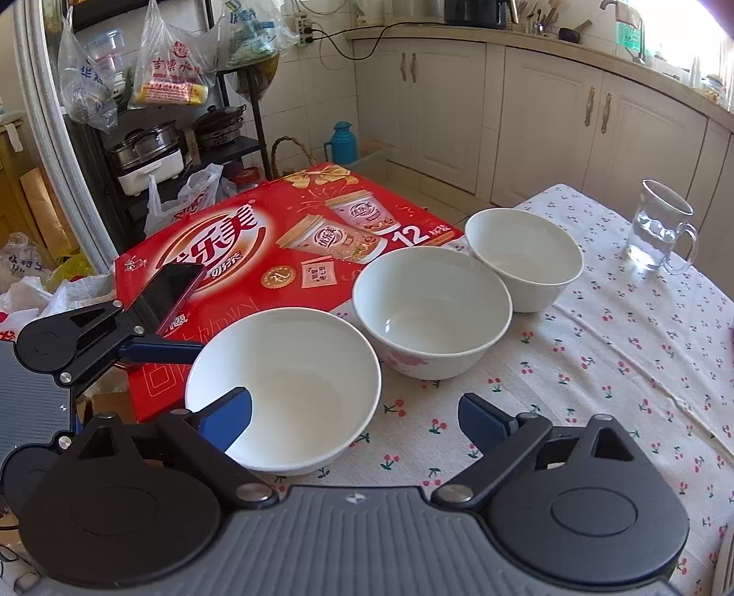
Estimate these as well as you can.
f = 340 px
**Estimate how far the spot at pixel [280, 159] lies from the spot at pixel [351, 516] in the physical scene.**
172.6 centimetres

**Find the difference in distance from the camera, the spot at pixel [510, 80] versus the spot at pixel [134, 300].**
54.7 centimetres

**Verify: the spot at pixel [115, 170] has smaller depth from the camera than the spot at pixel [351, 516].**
No

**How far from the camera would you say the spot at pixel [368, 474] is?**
19.6 centimetres

